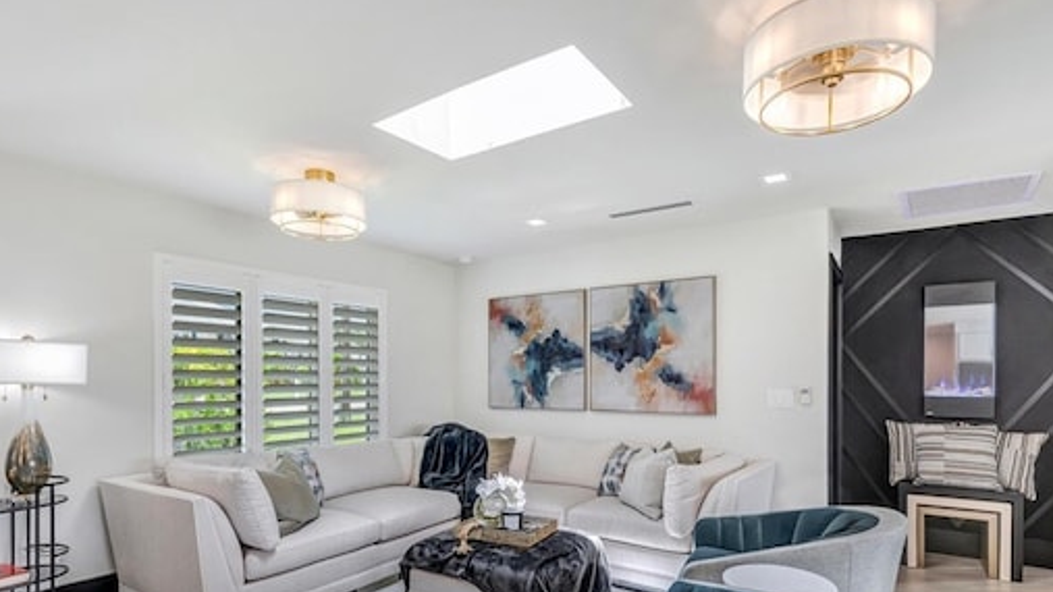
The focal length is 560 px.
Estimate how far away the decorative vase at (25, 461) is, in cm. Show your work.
Edges: (29, 420), (29, 494)
Physical size ≈ 37.7 cm
Size in the image = 494 − 420 = 74 px
Distance = focal length × physical size / size in the image = 560 × 37.7 / 74 = 285.3 cm
